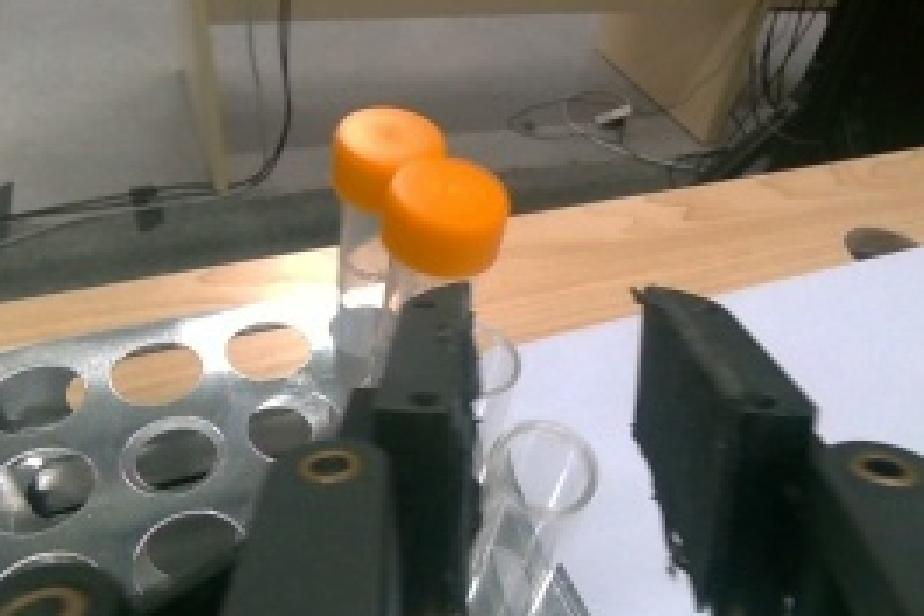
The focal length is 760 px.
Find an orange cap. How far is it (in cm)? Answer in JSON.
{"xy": [390, 138], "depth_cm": 14.2}
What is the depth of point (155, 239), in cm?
137.5
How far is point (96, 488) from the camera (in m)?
0.141
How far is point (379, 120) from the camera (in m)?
0.146
